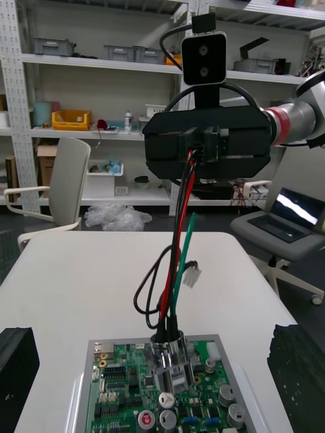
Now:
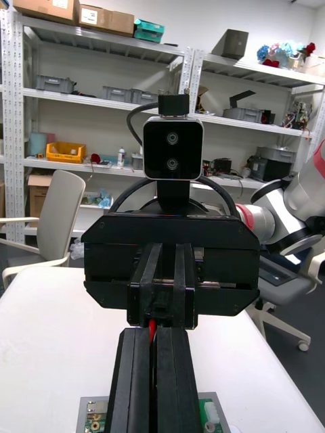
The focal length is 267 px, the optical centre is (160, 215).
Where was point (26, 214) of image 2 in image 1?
[38, 185]
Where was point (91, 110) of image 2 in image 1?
[94, 73]
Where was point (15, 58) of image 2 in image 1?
[10, 21]
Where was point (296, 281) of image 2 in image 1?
[310, 238]
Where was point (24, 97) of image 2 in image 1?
[24, 63]
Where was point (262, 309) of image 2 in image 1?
[275, 266]
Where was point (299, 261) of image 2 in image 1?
[314, 219]
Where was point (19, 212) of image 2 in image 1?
[32, 183]
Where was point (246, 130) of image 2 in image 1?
[259, 83]
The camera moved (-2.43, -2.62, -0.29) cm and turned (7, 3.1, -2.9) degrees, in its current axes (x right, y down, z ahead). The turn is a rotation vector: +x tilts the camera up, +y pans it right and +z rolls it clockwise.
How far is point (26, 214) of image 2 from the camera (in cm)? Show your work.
Same point in image 1: (38, 185)
Lens distortion: small
Without the rotation = (38, 185) rotated by (-7, -3.1, 2.9) degrees = (22, 211)
Shift in x = 22 - 26 = -4 px, too small to triangulate
Depth ~ 246.4 cm
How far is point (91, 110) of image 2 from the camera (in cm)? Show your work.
Same point in image 1: (94, 73)
Lens distortion: small
Without the rotation = (94, 73) rotated by (-7, -3.1, 2.9) degrees = (89, 108)
Shift in x = 89 - 91 = -2 px, too small to triangulate
Depth ~ 260.3 cm
